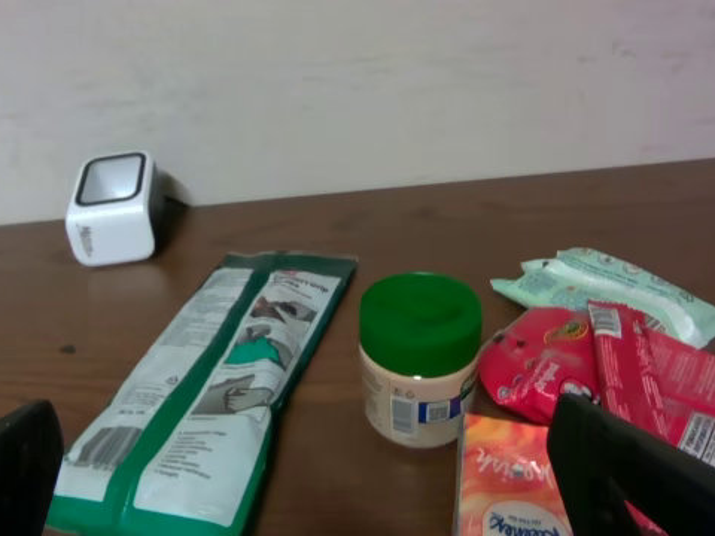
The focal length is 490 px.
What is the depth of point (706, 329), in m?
0.312
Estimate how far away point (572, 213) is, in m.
0.500
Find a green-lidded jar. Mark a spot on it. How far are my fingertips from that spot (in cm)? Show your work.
Where the fingertips would meet: pixel (296, 443), depth ~ 9.5 cm
Green-lidded jar: pixel (419, 307), depth ~ 25.7 cm
Ahead = object depth - fingertip depth = 25.7 - 9.5 = 16.2 cm
Right of the fingertips ~ 6.5 cm
Down from the fingertips ~ -1.3 cm
Straight-line distance = sqrt(ahead**2 + right**2 + down**2) = sqrt(16.2**2 + 6.5**2 + (-1.3)**2) = 17.5 cm
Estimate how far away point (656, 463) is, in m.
0.068
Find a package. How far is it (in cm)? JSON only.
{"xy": [581, 276], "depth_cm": 35.8}
